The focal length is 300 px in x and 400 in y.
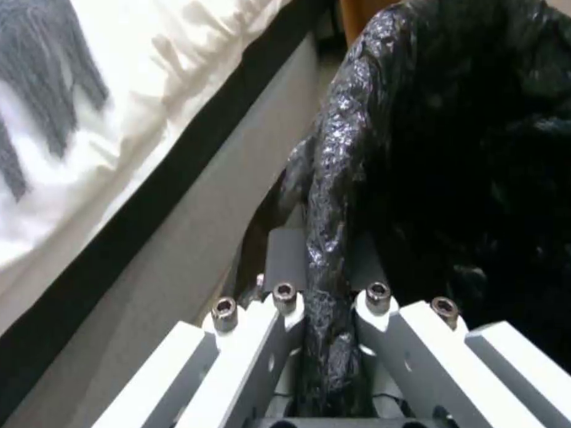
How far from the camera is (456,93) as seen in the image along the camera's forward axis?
16.8cm

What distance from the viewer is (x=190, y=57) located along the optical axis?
1.775ft

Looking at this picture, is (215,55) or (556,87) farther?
(215,55)

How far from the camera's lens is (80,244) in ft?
1.262

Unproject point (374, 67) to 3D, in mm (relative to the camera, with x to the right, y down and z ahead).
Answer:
(35, -44, 119)

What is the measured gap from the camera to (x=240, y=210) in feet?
2.400

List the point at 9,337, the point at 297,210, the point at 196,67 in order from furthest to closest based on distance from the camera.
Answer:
the point at 196,67 → the point at 9,337 → the point at 297,210

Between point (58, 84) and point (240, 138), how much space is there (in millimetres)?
416

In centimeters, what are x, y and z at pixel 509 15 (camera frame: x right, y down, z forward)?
(11.1, -7.4, 14.8)

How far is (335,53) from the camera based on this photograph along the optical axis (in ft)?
4.805

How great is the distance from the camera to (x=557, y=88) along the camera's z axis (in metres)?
0.158

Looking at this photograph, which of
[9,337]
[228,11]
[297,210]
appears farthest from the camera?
[228,11]

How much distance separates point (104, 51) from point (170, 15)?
0.148 metres

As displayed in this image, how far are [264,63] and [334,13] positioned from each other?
0.904m

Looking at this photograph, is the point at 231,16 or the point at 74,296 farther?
the point at 231,16

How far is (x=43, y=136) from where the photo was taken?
13.20 inches

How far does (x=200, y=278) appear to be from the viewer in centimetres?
63.8

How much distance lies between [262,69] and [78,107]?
0.554 metres

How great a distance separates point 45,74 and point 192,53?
25.3 cm

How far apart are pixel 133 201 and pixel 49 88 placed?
0.551ft

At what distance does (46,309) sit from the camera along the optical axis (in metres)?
0.378

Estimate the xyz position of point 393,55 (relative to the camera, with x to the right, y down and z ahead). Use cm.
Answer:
(4.5, -5.0, 12.5)
